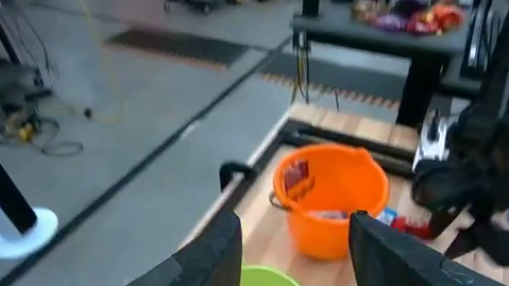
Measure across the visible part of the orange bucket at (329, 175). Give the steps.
Real span ≈ 16.4 cm
Edges: (288, 221), (382, 169)
Span in pixels = √((382 − 288)² + (221 − 169)²) = 107 px
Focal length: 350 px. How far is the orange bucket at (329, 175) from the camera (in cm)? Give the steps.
Distance = focal length × real span / span in pixels = 350 × 16.4 / 107 = 53.6 cm
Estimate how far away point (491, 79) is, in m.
0.57
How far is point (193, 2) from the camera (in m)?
4.32
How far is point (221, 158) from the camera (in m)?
2.05
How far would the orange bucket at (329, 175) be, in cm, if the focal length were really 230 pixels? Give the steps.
Distance = focal length × real span / span in pixels = 230 × 16.4 / 107 = 35.3 cm
